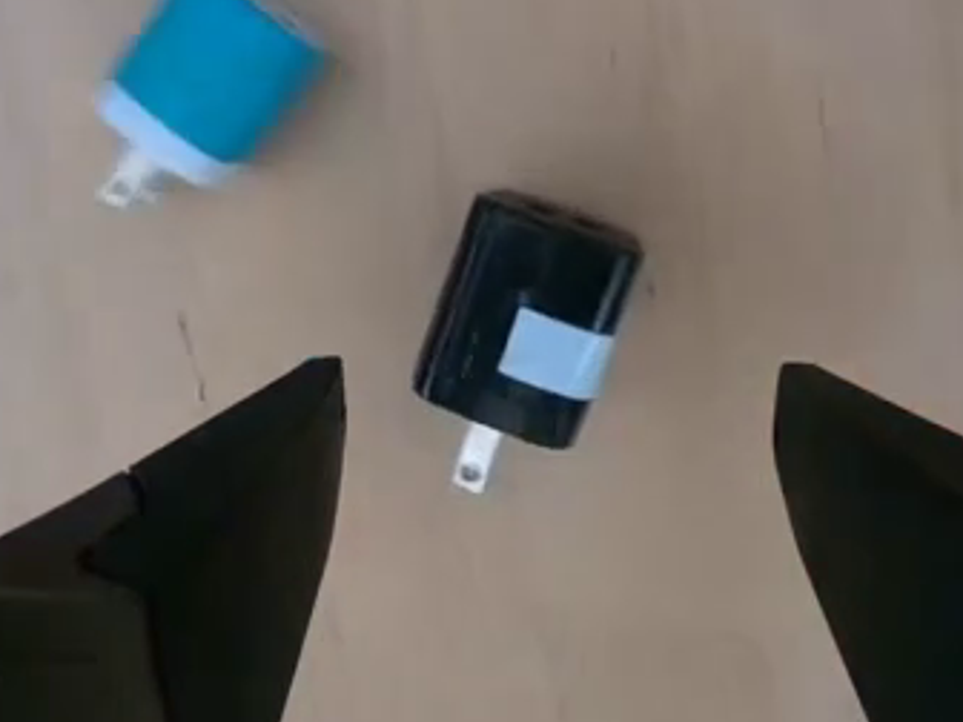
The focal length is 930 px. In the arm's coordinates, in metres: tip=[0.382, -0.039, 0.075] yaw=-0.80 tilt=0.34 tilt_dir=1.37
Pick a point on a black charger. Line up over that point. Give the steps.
Black charger: at (525, 322)
Where the gripper would land: (588, 326)
Offset right in the picture ≈ -0.011 m
Offset up in the picture ≈ 0.001 m
Picture right, in the arm's axes = (cos(yaw), sin(yaw)) = (cos(-0.80), sin(-0.80)) = (0.697, -0.717)
Picture up, in the arm's axes = (-sin(yaw), cos(yaw)) = (0.717, 0.697)
Move = offset right × picture right + offset up × picture up = -0.011 × (0.697, -0.717) + 0.001 × (0.717, 0.697) = (-0.007, 0.009) m
Goal = tip + move = (0.382, -0.039) + (-0.007, 0.009) = (0.375, -0.030) m
Length of the move = √((-0.007)² + 0.009²) = 0.011 m
Lined up to begin with (within 0.02 m)? 0.011 < 0.02, so yes
